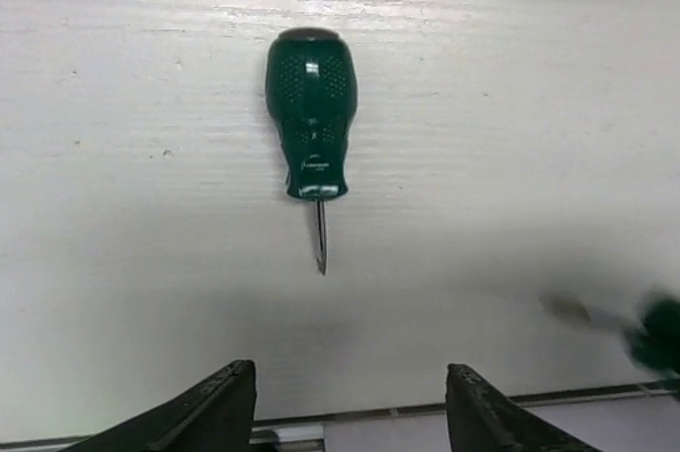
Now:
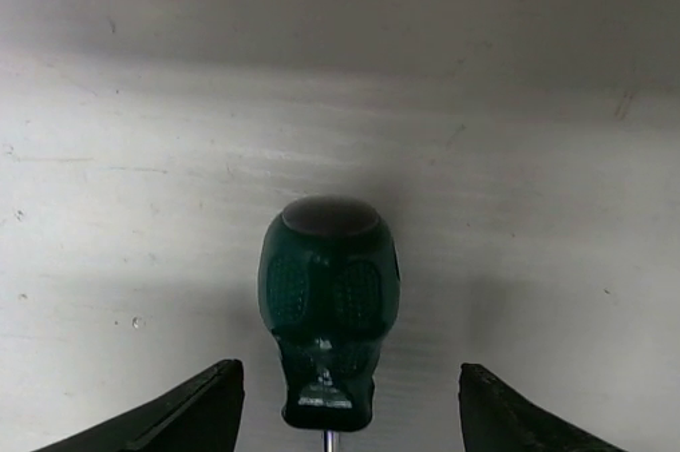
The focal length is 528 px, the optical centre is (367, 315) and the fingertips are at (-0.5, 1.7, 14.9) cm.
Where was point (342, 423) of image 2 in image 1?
[328, 188]
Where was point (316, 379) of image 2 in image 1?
[308, 152]
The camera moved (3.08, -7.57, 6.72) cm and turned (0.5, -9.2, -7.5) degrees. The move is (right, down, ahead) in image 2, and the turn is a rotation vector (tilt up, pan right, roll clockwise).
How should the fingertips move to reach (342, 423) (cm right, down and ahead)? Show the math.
In image 1: (328, 188)
Lens distortion: small
With the camera's turn undone = (328, 188) rotated by (-0.5, 9.2, 7.5) degrees = (429, 194)
Shift in y = 194 - 423 = -229 px
Pixels from centre = 194 - 315 = -121 px
Depth = (focal length * move down - pixels from centre * move ahead) / shift = (528 * (-7.57) - (-121) * 6.72) / (-229) = (-3996.96 - (-813.12)) / (-229) = -3183.84 / (-229) = 13.9 cm
Right of the camera = (x - centre x) * depth / focal length = (342 - 367) * 13.9 / 528 = -0.7 cm
Down from the camera = (y - centre y) * depth / focal length = (423 - 315) * 13.9 / 528 = 2.8 cm
From the fingertips = (right, down, depth) - fingertips = (-0.7, 2.8, 13.9) - (-0.5, 1.7, 14.9) = (-0.2, 1.1, -1.0) cm
Between the fingers? yes
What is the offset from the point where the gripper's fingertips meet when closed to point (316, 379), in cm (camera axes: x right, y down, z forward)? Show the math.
In image 1: (308, 152)
Lens distortion: small
With the camera's turn undone = (308, 152) rotated by (-0.5, 9.2, 7.5) degrees = (414, 157)
Shift in y = 157 - 379 = -222 px
Pixels from centre = 157 - 315 = -158 px
Depth = (focal length * move down - pixels from centre * move ahead) / shift = (528 * (-7.57) - (-158) * 6.72) / (-222) = (-3996.96 - (-1061.76)) / (-222) = -2935.2 / (-222) = 13.2 cm
Right of the camera = (x - centre x) * depth / focal length = (316 - 367) * 13.2 / 528 = -1.3 cm
Down from the camera = (y - centre y) * depth / focal length = (379 - 315) * 13.2 / 528 = 1.6 cm
From the fingertips = (right, down, depth) - fingertips = (-1.3, 1.6, 13.2) - (-0.5, 1.7, 14.9) = (-0.8, -0.1, -1.7) cm
Between the fingers? maybe
